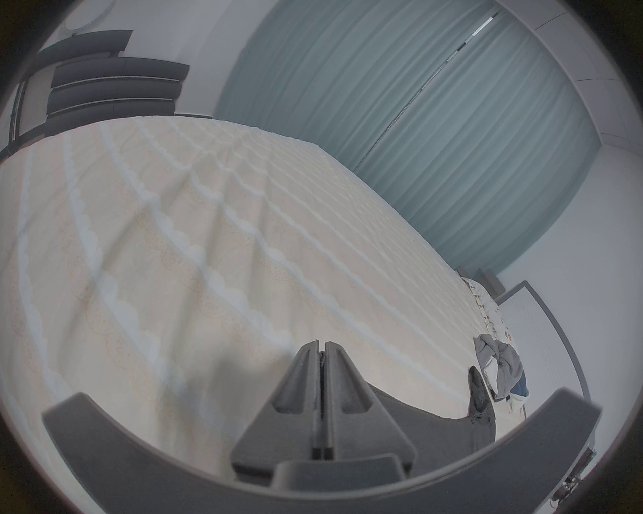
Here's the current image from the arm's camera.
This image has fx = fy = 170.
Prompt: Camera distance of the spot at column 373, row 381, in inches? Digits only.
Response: 6.3

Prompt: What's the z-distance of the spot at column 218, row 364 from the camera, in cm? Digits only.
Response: 10.0

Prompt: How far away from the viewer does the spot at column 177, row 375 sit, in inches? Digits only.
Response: 3.1

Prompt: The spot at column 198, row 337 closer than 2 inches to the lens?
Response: No

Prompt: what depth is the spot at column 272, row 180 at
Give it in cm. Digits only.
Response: 32.0

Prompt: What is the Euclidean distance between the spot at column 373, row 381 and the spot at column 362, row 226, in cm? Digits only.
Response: 35.2

